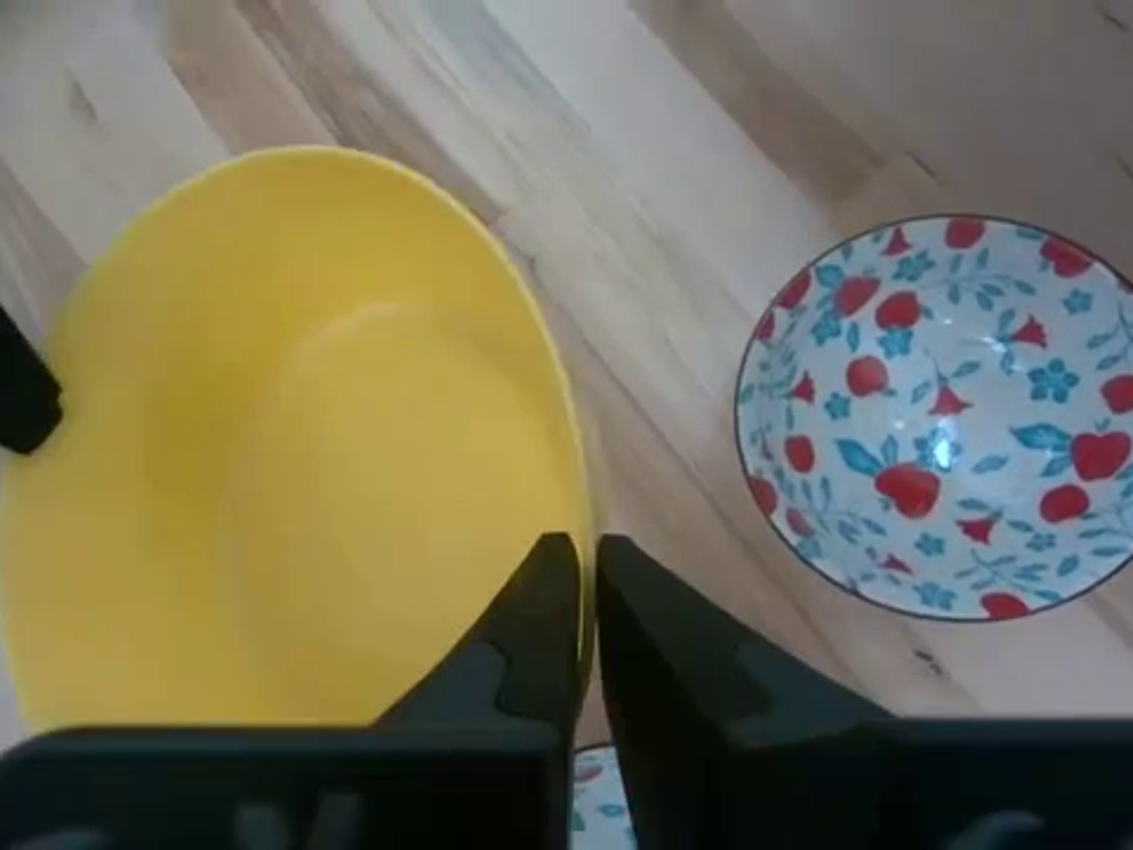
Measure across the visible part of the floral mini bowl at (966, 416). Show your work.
Actual span ≈ 11.8 cm
Edges: (964, 218), (964, 619)
Apparent span = 619 - 218 = 401 px
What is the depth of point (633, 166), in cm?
30.9
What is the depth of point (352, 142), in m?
0.341
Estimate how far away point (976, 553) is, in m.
0.240
